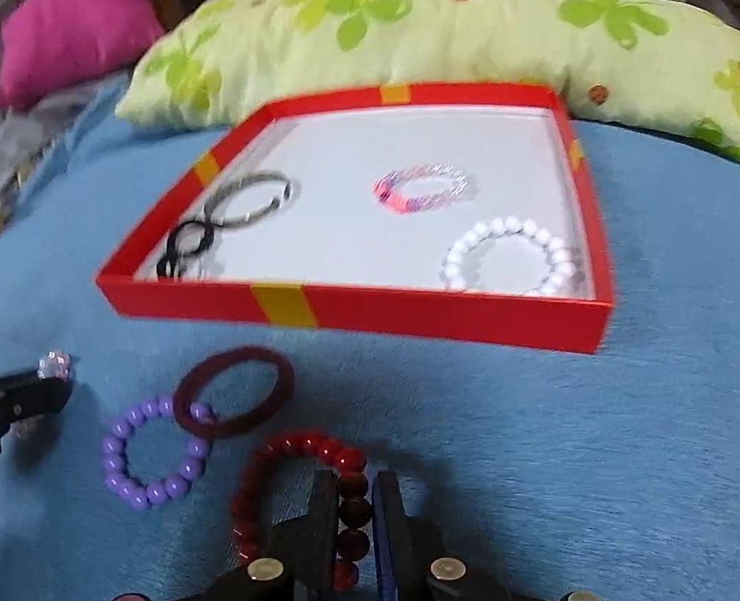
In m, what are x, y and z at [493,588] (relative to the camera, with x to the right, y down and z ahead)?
(0.023, 0.051, 0.066)

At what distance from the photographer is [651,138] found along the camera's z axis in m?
0.323

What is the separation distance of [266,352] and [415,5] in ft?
1.097

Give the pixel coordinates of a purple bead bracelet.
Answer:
(154,454)

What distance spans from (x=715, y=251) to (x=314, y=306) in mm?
241

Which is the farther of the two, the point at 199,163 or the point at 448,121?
the point at 448,121

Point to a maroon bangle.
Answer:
(234, 392)

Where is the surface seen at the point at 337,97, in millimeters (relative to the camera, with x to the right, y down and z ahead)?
(-28, -192, 388)

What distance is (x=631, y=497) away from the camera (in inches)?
4.97

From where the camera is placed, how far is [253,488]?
148 millimetres

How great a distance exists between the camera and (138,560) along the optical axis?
0.135 m

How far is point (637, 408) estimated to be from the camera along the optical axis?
5.95 inches

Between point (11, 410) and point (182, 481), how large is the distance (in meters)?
0.106

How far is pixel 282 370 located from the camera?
0.608 ft

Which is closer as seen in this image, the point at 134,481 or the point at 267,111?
the point at 134,481

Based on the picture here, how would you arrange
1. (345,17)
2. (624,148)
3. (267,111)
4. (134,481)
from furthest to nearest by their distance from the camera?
(267,111) > (345,17) > (624,148) > (134,481)

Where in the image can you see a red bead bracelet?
(299, 457)

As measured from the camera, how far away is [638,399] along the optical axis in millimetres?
154

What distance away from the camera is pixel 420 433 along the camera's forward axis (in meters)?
0.159

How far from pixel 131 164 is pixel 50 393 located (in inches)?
14.34
